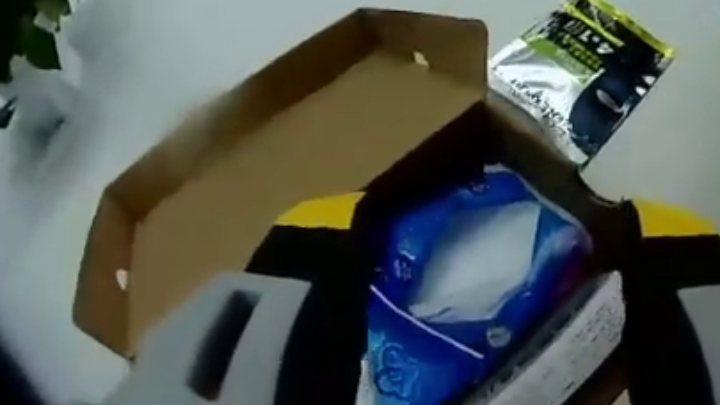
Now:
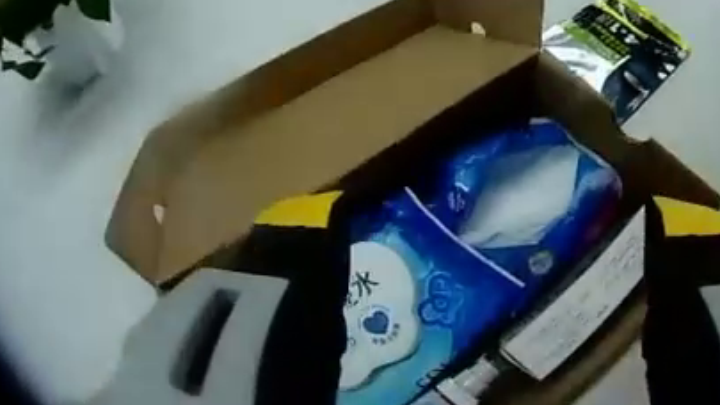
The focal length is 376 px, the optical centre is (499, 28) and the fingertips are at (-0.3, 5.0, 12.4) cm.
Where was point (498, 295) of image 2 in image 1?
[455, 369]
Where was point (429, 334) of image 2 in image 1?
out of view
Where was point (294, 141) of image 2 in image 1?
[243, 191]
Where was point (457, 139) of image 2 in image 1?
[399, 201]
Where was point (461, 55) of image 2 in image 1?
[404, 93]
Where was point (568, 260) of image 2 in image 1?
[529, 329]
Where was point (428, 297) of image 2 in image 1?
[383, 368]
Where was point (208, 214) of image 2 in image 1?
[170, 274]
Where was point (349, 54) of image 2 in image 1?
[290, 89]
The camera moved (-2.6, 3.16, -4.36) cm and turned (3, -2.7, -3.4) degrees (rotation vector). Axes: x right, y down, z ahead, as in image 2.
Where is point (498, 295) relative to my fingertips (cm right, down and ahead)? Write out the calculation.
Same point in image 1: (455, 369)
Lens distortion: too large to triangulate
Depth ≈ 16.5 cm
Right of the camera ≈ 0.0 cm
Down from the camera ≈ 14.4 cm
From the fingertips = (right, down, depth) - fingertips = (0.0, 14.4, 16.5) - (-0.3, 5.0, 12.4) = (0.3, 9.4, 4.1) cm
Between the fingers? no
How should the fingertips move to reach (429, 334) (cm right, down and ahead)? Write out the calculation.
Same point in image 1: out of view, so can't triangulate
Depth ≈ 14.7 cm
Right of the camera ≈ -3.7 cm
Down from the camera ≈ 16.2 cm
From the fingertips = (right, down, depth) - fingertips = (-3.7, 16.2, 14.7) - (-0.3, 5.0, 12.4) = (-3.4, 11.2, 2.3) cm
Between the fingers? no
